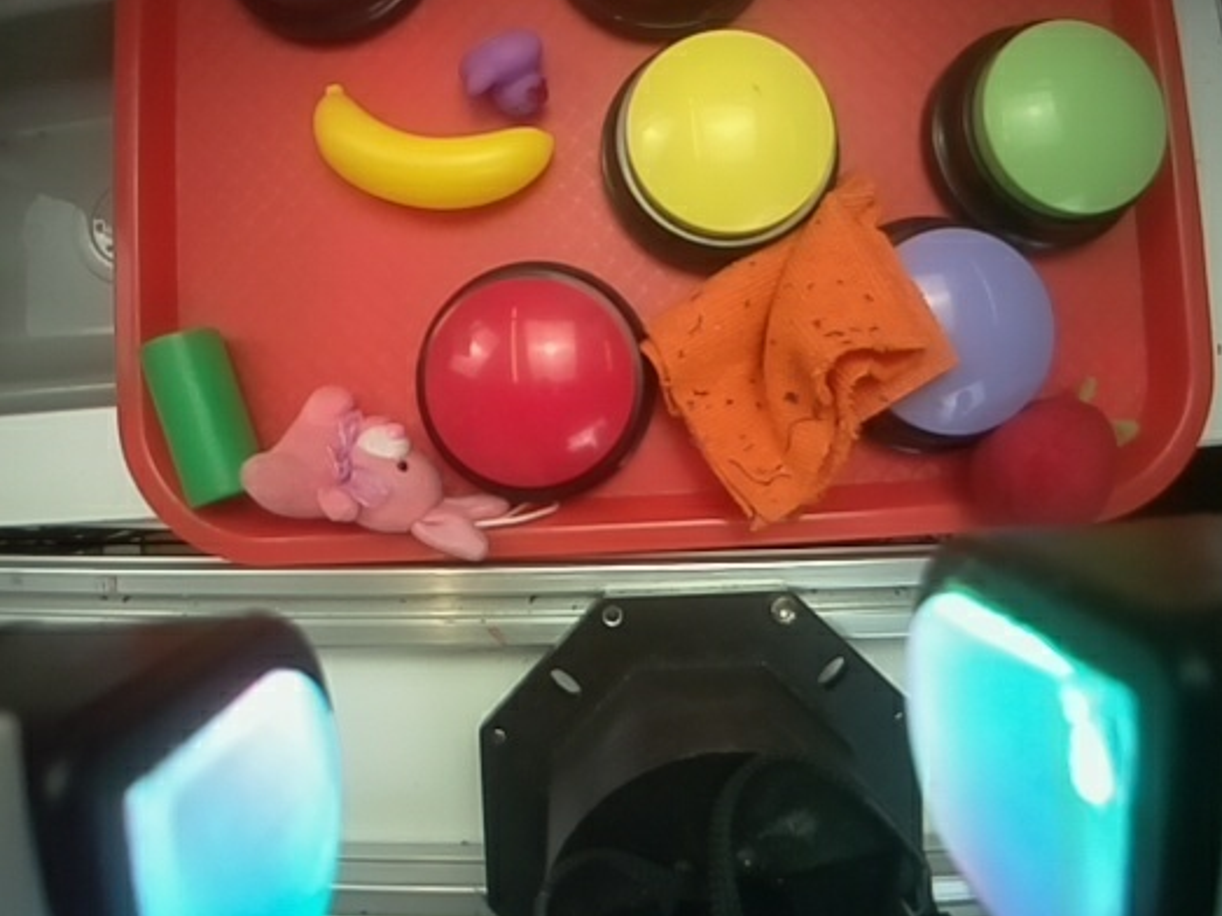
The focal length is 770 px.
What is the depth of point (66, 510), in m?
0.290
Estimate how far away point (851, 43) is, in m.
0.300
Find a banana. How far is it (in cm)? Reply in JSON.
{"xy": [431, 162], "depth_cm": 27.1}
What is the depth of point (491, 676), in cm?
28.7
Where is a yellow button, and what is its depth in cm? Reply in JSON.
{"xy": [727, 134], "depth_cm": 26.5}
